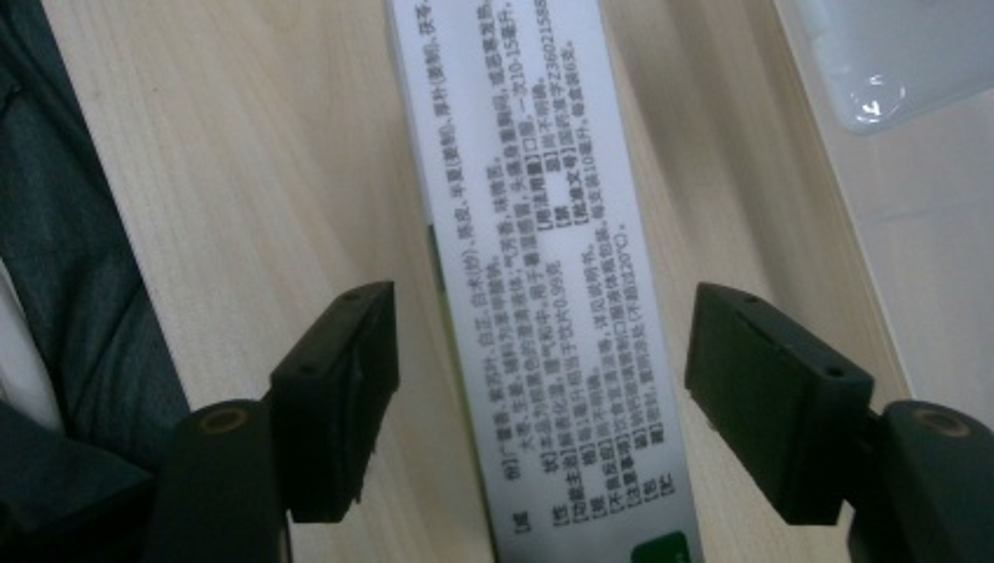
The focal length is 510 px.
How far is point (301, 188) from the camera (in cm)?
15.1
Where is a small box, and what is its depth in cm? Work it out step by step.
Location: (533, 235)
Opposite edges: (448, 300), (648, 260)
Apparent span = sqrt((648 - 448)^2 + (300 - 260)^2) = 204 px
Real span: about 2.9 cm
Depth = focal length * real span / apparent span = 510 * 2.9 / 204 = 7.2 cm
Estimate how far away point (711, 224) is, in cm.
16.4
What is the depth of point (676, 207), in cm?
16.3
